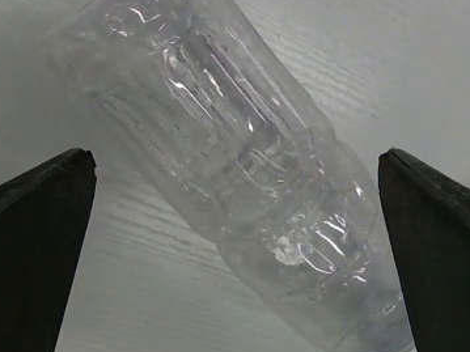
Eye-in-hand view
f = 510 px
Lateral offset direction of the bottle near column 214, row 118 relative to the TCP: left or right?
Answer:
left
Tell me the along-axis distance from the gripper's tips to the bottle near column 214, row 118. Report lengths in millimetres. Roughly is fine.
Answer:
46 mm
